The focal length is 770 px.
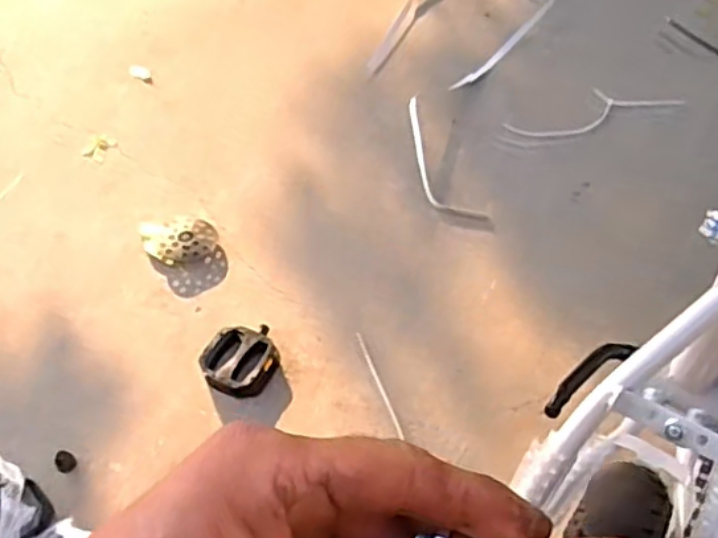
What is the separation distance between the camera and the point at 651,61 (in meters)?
1.18

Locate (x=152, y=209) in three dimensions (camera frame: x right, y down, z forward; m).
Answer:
(-0.263, -0.075, 0.994)

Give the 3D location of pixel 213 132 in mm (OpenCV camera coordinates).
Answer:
(-205, -191, 1104)

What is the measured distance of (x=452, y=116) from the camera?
109.8cm

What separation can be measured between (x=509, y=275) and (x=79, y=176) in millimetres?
578

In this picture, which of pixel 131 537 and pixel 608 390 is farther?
pixel 608 390

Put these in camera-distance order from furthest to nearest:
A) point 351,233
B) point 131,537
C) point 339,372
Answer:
point 351,233
point 339,372
point 131,537

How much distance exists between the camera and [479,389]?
0.81 meters

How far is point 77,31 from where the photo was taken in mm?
1258

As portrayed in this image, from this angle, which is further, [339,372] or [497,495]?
[339,372]

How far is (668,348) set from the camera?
42.7cm

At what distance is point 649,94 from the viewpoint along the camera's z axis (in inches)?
43.98

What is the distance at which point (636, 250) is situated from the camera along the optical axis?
3.024 feet

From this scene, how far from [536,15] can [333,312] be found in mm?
665

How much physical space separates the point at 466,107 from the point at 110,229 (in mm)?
516

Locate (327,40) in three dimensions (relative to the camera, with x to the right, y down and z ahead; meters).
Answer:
(-0.049, -0.355, 1.230)

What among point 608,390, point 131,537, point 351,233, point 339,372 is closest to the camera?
point 131,537

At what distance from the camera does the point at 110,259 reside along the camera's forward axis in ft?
3.06

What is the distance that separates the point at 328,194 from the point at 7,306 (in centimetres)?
41.0

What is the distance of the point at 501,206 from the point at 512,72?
10.74 inches

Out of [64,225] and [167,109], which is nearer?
[64,225]

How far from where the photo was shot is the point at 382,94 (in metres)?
1.13

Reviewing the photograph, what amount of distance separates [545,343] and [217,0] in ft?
2.75
